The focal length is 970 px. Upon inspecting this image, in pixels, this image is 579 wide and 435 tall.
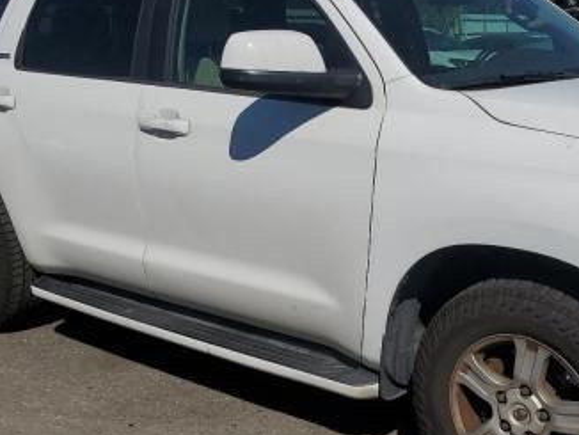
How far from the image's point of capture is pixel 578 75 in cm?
360

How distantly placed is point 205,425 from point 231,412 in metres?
0.15

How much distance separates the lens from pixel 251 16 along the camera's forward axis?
3891 mm

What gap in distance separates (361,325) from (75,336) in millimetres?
2345

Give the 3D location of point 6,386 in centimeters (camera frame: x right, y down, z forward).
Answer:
(-127, 77, 456)

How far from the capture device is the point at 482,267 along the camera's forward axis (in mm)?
3112

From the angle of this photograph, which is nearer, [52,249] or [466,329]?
[466,329]

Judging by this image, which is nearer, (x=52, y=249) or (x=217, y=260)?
(x=217, y=260)

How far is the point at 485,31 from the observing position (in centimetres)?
378

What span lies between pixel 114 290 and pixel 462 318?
194 cm

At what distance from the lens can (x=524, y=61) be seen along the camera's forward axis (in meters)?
3.64

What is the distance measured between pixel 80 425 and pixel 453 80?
2092mm

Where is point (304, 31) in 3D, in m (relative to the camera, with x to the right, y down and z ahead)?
(0.06, -0.69, 3.63)

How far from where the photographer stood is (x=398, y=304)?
10.6 feet

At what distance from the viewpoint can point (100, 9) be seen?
14.3 feet

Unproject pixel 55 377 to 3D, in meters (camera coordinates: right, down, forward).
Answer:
(-1.07, 0.74, 4.64)

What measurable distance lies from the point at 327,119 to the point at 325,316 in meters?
0.69

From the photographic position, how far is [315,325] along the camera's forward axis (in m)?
3.48

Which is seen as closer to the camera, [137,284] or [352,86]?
[352,86]

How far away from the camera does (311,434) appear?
12.8 ft

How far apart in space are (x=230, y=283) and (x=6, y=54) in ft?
5.86

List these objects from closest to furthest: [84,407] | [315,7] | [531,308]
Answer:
[531,308]
[315,7]
[84,407]

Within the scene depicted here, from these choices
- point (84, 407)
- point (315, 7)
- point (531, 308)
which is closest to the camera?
point (531, 308)
